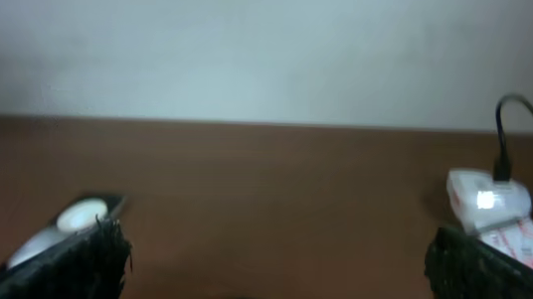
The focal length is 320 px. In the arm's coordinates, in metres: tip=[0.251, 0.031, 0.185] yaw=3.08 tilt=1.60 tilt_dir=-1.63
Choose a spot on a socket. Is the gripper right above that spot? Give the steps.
Socket: pixel (491, 205)
Where the gripper would land: below the image
Gap right in the image ≈ 0.207 m
Gap up in the image ≈ 0.195 m
Image right, in the arm's axes = (cos(yaw), sin(yaw)) = (cos(3.08), sin(3.08)) = (-0.998, 0.062)
Image up, in the arm's axes = (-sin(yaw), cos(yaw)) = (-0.062, -0.998)
Move = gap right × image right + gap up × image up = 0.207 × (-0.998, 0.062) + 0.195 × (-0.062, -0.998) = (-0.219, -0.182) m
Target = tip + move = (0.251, 0.031) + (-0.219, -0.182) = (0.032, -0.151) m
Length of the move = √((-0.219)² + (-0.182)²) = 0.285 m
Lined up (within 0.02 m)? 0.285 ≥ 0.02, so no
